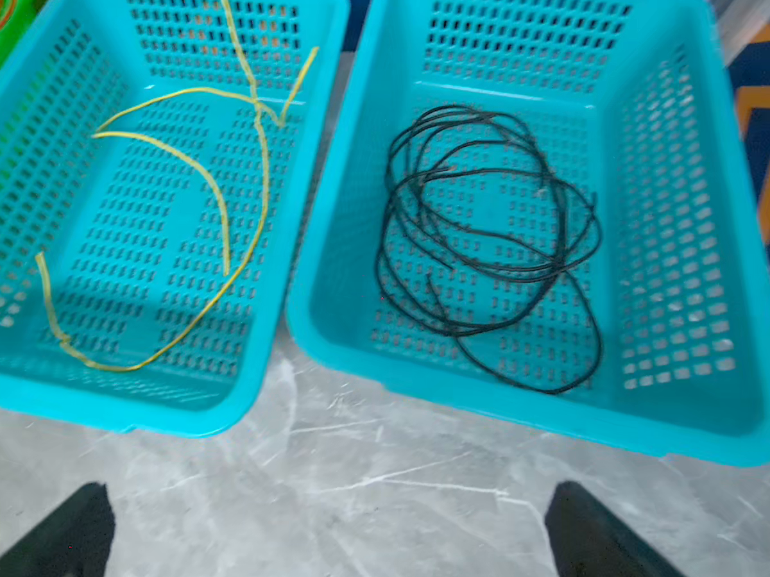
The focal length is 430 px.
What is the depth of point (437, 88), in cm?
45.5
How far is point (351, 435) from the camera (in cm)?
31.9
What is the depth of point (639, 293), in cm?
32.4
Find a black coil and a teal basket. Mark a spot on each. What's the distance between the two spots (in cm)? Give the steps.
Black coil: pixel (442, 239), depth ≈ 37.2 cm
Teal basket: pixel (588, 52), depth ≈ 40.2 cm
Difference across the image ≈ 21.8 cm
Depth difference = 40.2 − 37.2 = 3.0 cm
Distance = √(difference across the image² + depth difference²) = √(21.8² + 3.0²) = 22.0 cm
